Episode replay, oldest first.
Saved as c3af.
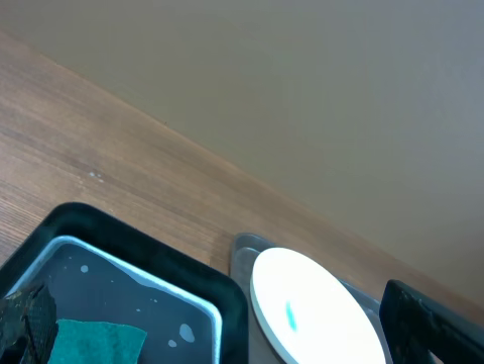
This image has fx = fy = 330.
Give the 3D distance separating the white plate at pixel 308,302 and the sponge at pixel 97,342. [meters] about 0.282m
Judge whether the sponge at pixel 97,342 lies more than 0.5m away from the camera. no
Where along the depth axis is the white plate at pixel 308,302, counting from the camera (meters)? about 0.417m
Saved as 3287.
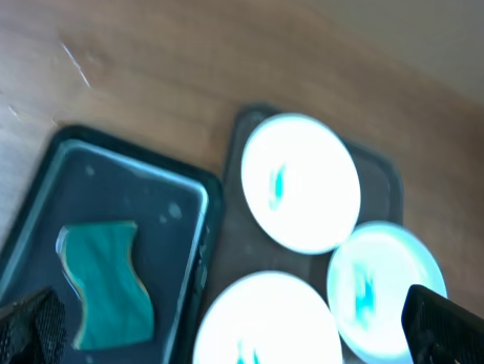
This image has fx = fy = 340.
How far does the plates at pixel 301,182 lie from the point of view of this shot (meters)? about 0.473m
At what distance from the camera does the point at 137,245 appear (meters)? about 0.363m
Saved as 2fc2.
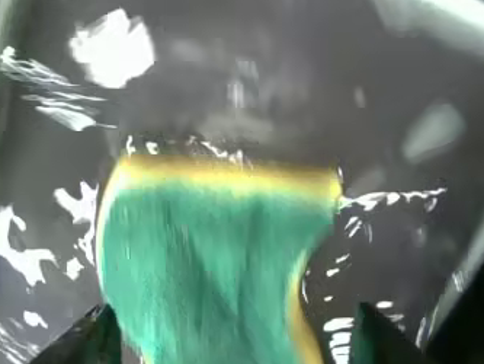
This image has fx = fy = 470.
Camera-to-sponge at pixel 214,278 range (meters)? about 0.137m
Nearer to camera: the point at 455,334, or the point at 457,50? the point at 457,50
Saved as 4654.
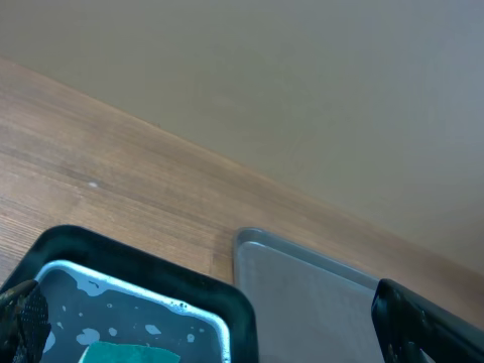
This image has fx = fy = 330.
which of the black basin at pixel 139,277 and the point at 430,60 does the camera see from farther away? the point at 430,60
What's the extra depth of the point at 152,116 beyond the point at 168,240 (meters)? about 0.226m
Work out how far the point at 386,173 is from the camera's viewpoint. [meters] about 0.675m
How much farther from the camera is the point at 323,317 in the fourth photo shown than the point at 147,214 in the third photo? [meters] 0.253m
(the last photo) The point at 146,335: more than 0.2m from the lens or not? yes
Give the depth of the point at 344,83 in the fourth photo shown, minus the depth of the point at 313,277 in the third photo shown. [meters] 0.417m
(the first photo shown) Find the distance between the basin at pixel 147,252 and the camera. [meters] about 0.290m
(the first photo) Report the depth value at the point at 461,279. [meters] about 0.795m
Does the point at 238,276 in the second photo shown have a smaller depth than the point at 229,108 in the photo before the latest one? no
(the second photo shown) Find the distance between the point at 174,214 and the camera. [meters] about 0.388m
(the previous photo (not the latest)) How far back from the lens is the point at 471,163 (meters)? about 0.150m
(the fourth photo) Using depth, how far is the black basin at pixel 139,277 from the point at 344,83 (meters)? about 0.473m
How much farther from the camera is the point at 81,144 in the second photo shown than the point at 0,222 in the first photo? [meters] 0.108m
